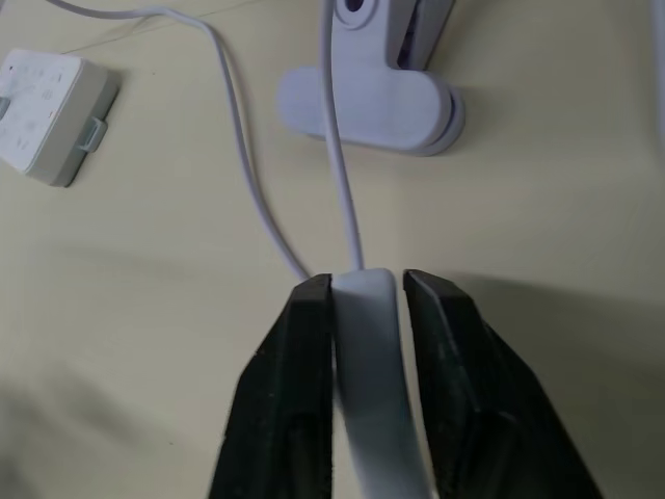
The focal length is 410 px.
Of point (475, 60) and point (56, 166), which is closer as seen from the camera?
point (475, 60)

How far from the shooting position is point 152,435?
184 millimetres

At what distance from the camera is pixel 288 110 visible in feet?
0.52

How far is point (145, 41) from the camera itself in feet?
0.96

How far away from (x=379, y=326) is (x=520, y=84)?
0.312ft

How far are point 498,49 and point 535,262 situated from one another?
2.91 inches

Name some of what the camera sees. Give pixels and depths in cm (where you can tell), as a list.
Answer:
- switch (365, 343): 8.2 cm
- thin white cord (341, 187)

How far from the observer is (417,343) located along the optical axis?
0.09m

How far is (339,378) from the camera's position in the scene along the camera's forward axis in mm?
81

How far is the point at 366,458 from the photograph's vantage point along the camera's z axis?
8.0cm

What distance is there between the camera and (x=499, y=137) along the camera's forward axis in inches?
5.02

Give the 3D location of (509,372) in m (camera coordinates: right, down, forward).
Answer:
(0.028, 0.019, 0.064)

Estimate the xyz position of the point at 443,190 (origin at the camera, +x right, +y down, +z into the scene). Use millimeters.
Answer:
(37, -19, 133)

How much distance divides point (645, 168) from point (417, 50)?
7.5cm

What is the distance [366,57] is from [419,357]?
0.336 ft

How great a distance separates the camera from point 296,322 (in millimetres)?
72

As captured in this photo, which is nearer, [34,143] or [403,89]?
[403,89]

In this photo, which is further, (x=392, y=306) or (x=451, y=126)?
(x=451, y=126)
